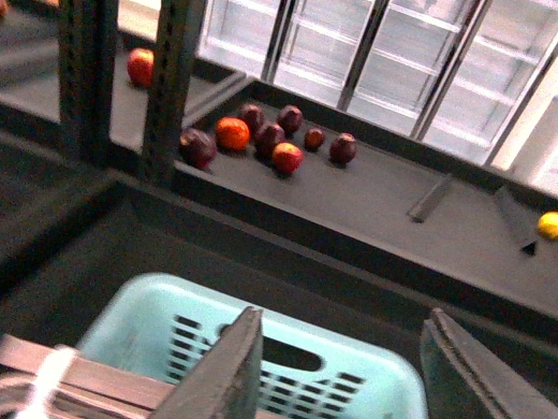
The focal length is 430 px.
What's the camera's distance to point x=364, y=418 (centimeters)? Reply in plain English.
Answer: 42.7 centimetres, roughly.
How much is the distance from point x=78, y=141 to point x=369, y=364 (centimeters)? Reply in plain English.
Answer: That's roughly 64.1 centimetres.
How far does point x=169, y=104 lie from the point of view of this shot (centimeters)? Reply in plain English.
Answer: Depth: 71.2 centimetres.
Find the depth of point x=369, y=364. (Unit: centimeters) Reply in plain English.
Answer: It's 40.5 centimetres away.
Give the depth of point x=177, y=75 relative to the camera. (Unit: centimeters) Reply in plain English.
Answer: Looks like 68.4 centimetres.
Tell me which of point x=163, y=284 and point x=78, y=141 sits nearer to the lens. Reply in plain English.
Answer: It looks like point x=163, y=284 is nearer.
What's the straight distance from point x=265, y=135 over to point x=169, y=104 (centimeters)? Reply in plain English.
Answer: approx 48.4 centimetres
